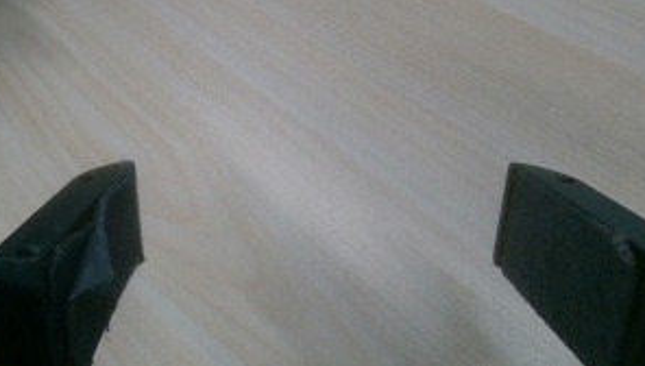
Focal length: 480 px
In camera coordinates, pixel <349, 57> has a depth of 0.169 metres.
From the viewpoint of this photo, pixel <576, 118> is 0.152 metres away.
Seen from the camera, pixel <214, 299> lies at a depth of 0.133 metres.
Straight-line distance, pixel <349, 57> to pixel <153, 343>: 0.113 metres.
